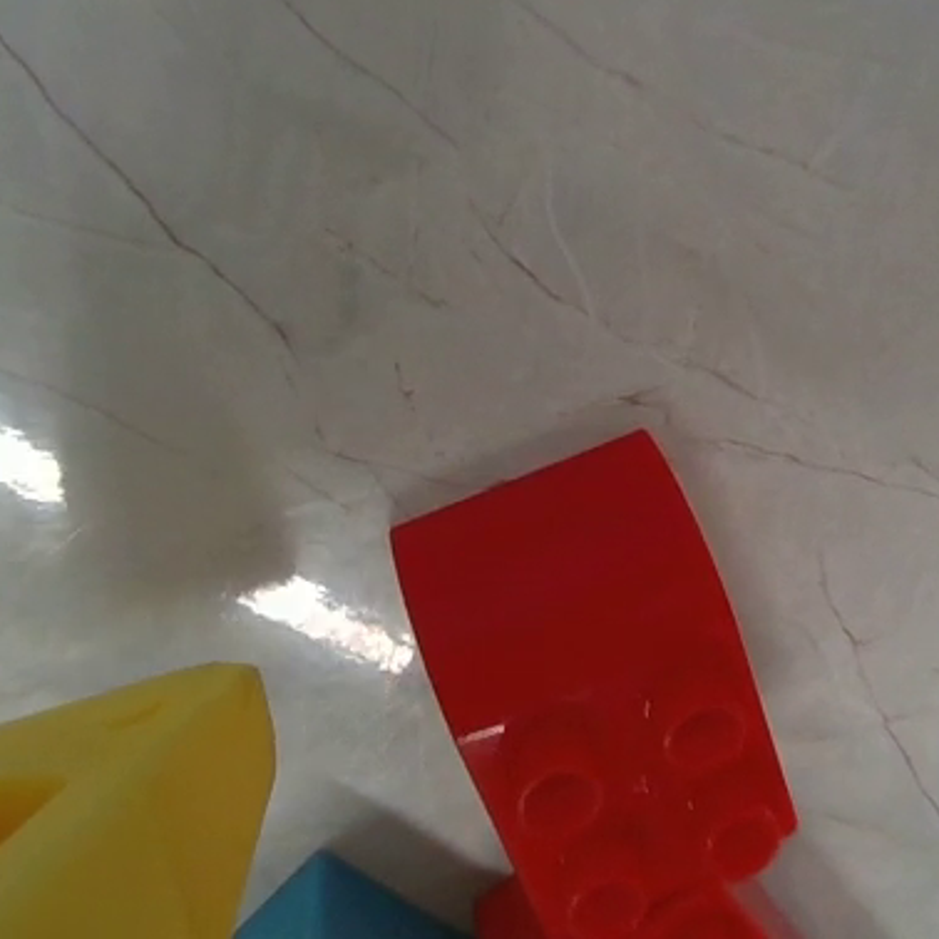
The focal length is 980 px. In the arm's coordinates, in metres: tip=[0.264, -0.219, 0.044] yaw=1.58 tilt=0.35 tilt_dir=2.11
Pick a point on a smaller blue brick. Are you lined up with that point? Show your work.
Smaller blue brick: pixel (329, 900)
Where the gripper would land: (588, 658)
Error right in the picture: about -0.028 m
Error up in the picture: about -0.035 m
Picture right, in the arm's axes = (cos(yaw), sin(yaw)) = (cos(1.58), sin(1.58)) = (-0.009, 1.000)
Picture up, in the arm's axes = (-sin(yaw), cos(yaw)) = (-1.000, -0.009)
Move = error right * picture right + error up * picture up = -0.028 * (-0.009, 1.000) + (-0.035) * (-1.000, -0.009) = (0.035, -0.028) m
New position = tip + move = (0.264, -0.219) + (0.035, -0.028) = (0.299, -0.247) m
Length of the move = sqrt(0.035^2 + (-0.028)^2) = 0.045 m
Lined up (within 0.02 m)? 0.045 >= 0.02, so no
